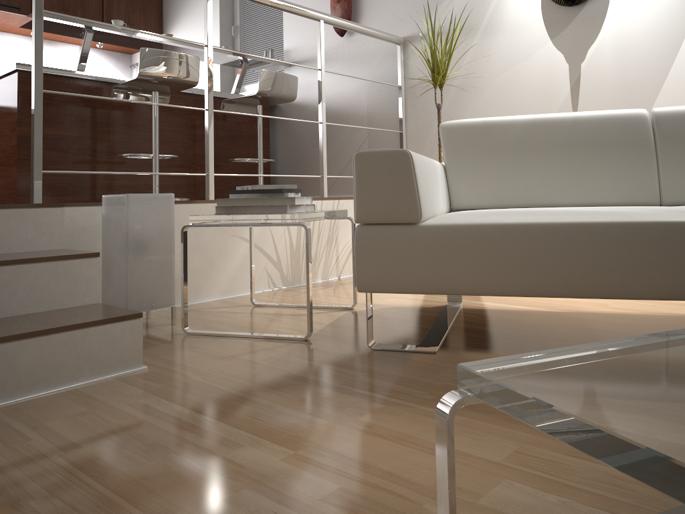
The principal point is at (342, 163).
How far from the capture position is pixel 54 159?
134 inches

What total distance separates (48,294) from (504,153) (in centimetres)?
154

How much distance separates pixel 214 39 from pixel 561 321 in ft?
13.6

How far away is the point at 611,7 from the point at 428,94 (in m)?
1.16

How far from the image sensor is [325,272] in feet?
10.5

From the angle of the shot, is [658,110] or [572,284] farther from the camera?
[658,110]

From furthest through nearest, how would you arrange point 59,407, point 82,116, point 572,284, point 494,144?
point 82,116, point 494,144, point 572,284, point 59,407

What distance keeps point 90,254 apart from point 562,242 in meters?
1.33

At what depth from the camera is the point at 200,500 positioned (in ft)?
2.87

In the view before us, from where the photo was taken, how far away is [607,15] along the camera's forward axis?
3.01m

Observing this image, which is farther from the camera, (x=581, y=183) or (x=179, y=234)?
(x=179, y=234)

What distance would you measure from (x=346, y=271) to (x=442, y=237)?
184cm

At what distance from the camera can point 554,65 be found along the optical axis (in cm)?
319

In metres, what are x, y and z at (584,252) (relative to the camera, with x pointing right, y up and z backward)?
(0.59, -0.22, -1.43)

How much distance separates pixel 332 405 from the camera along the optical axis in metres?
1.26

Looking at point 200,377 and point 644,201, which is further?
point 644,201

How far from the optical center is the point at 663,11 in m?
2.83

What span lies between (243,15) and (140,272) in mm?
3630

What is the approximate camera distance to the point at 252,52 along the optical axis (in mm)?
5151

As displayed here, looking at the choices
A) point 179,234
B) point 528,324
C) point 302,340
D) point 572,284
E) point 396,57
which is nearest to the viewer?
point 572,284

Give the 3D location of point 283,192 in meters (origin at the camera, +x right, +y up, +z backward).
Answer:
(-0.20, -0.10, -2.01)

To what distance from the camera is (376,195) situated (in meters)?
1.59

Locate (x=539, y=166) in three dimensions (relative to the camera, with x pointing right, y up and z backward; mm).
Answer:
(692, -13, -2059)
